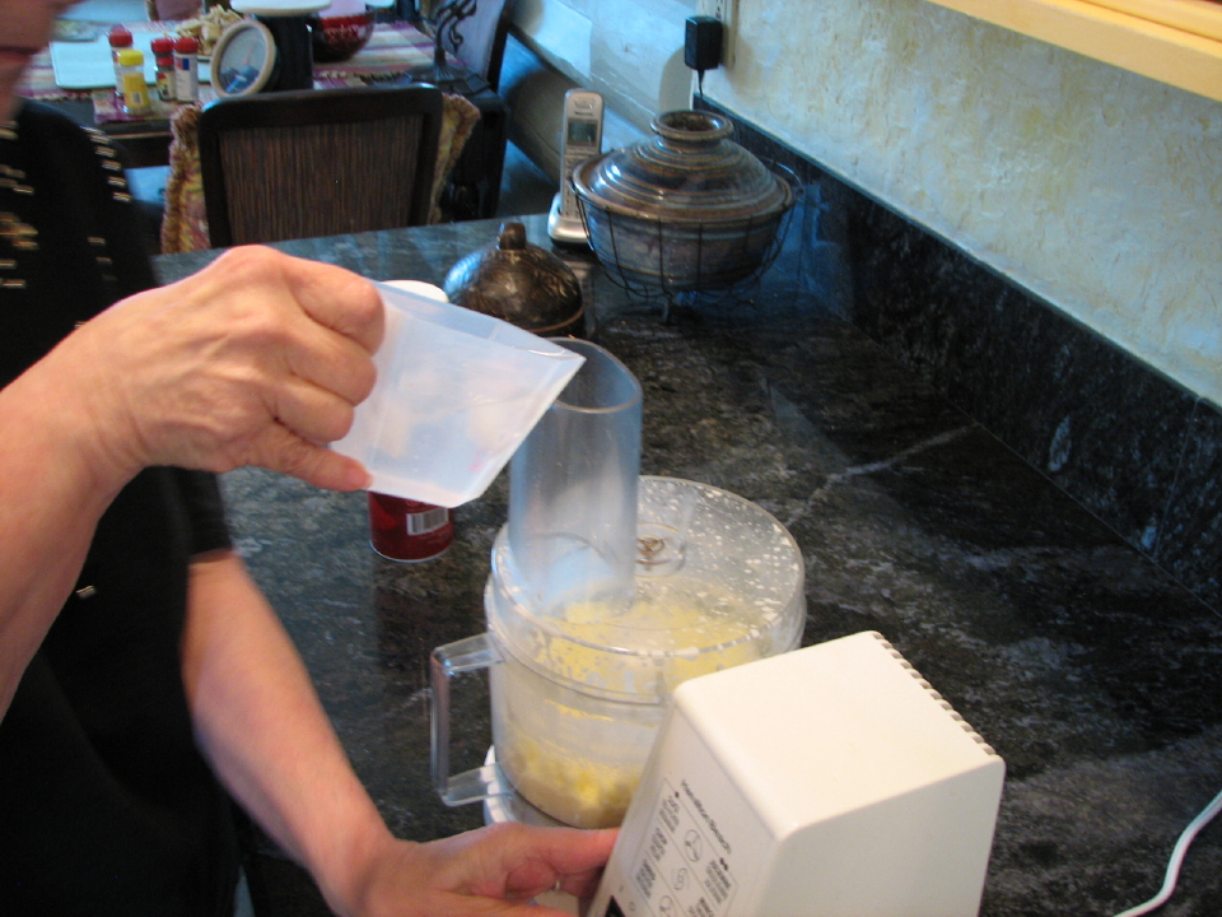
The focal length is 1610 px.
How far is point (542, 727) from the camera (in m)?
0.973
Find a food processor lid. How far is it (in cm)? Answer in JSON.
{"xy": [676, 589], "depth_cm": 100.4}
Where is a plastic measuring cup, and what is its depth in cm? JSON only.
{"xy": [451, 399], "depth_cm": 88.7}
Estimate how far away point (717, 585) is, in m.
0.999
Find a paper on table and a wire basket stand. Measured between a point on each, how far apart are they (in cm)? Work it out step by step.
Paper on table: at (101, 64), depth ≈ 313.3 cm
Wire basket stand: at (702, 257), depth ≈ 162.3 cm
Gap in the image plane ≈ 122.3 cm
Depth gap = 313.3 − 162.3 = 151.0 cm
Straight-line distance = √(gap in the image plane² + depth gap²) = √(122.3² + 151.0²) = 194.3 cm
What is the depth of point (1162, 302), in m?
1.306
